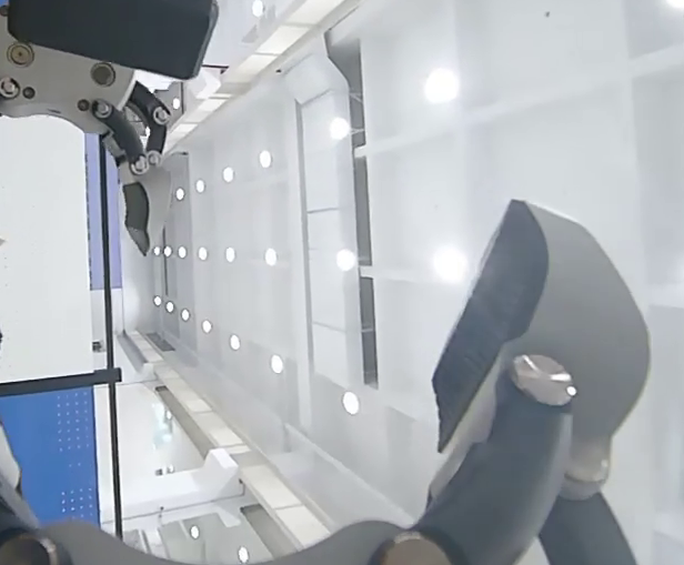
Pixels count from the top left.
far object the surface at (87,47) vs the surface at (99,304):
the surface at (99,304)
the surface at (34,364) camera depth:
2.19 m
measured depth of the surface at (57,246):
2.21 m
